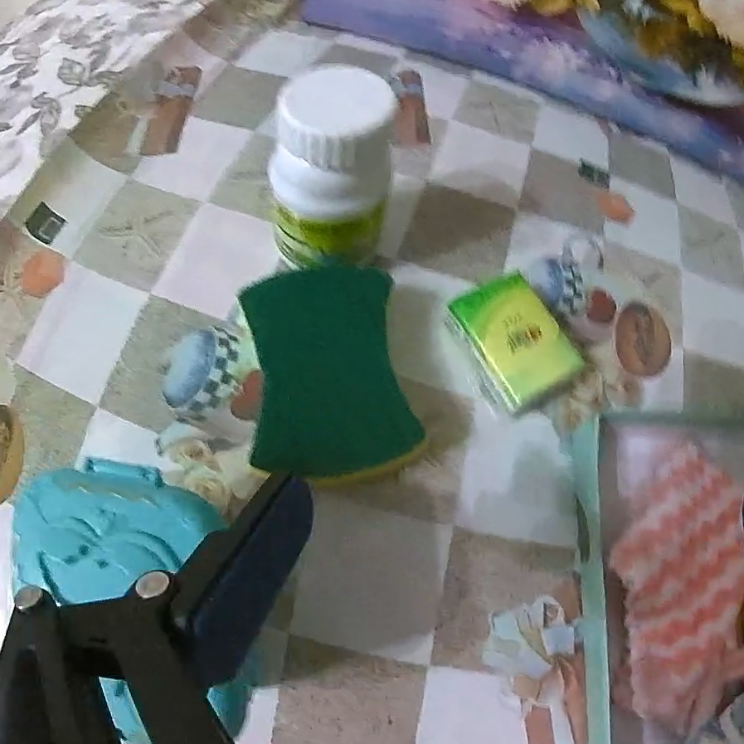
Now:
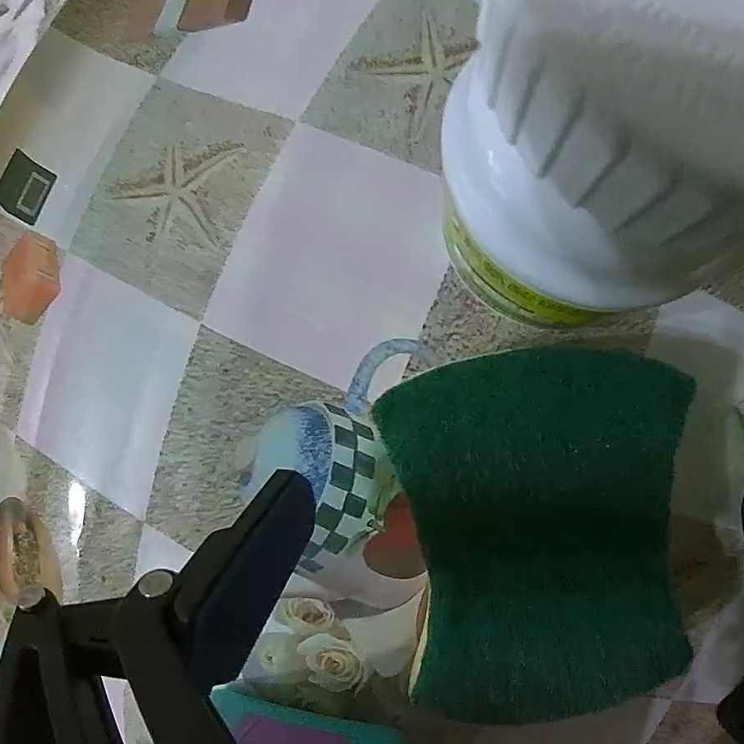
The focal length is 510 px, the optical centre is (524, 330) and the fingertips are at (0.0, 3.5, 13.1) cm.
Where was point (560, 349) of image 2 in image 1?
[325, 266]
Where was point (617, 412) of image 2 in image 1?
[354, 291]
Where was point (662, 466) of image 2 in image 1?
[381, 316]
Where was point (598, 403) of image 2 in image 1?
[344, 288]
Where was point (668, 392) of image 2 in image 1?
[380, 282]
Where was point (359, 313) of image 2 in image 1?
[233, 283]
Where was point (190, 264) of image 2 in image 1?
[145, 266]
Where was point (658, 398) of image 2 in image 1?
[375, 285]
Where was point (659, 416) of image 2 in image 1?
[375, 293]
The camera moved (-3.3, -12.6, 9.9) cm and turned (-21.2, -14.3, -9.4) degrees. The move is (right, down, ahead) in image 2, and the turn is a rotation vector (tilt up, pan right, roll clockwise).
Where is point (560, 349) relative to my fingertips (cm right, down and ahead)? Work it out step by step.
In image 1: (325, 266)
Lens distortion: small
Without the rotation = (325, 266) rotated by (21.2, 14.3, 9.4) degrees = (476, 41)
Disparity in y = 41 - 349 = -308 px
Pixels from centre = 41 - 330 = -289 px
Depth = (focal length * move down - pixels from centre * move ahead) / disparity = (510 * (-12.6) - (-289) * 9.9) / (-308) = (-6426 - (-2861.1)) / (-308) = -3564.9 / (-308) = 11.6 cm
Right of the camera = (x - centre x) * depth / focal length = (560 - 524) * 11.6 / 510 = 0.8 cm
Down from the camera = (y - centre y) * depth / focal length = (349 - 330) * 11.6 / 510 = 0.4 cm
From the fingertips = (right, down, depth) - fingertips = (0.8, 0.4, 11.6) - (0.0, 3.5, 13.1) = (0.8, -3.1, -1.5) cm
Between the fingers? no
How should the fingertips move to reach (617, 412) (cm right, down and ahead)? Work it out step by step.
In image 1: (354, 291)
Lens distortion: small
Without the rotation = (354, 291) rotated by (21.2, 14.3, 9.4) degrees = (502, 74)
Disparity in y = 74 - 412 = -338 px
Pixels from centre = 74 - 330 = -256 px
Depth = (focal length * move down - pixels from centre * move ahead) / disparity = (510 * (-12.6) - (-256) * 9.9) / (-338) = (-6426 - (-2534.4)) / (-338) = -3891.6 / (-338) = 11.5 cm
Right of the camera = (x - centre x) * depth / focal length = (617 - 524) * 11.5 / 510 = 2.1 cm
Down from the camera = (y - centre y) * depth / focal length = (412 - 330) * 11.5 / 510 = 1.8 cm
From the fingertips = (right, down, depth) - fingertips = (2.1, 1.8, 11.5) - (0.0, 3.5, 13.1) = (2.1, -1.7, -1.6) cm
Between the fingers? no
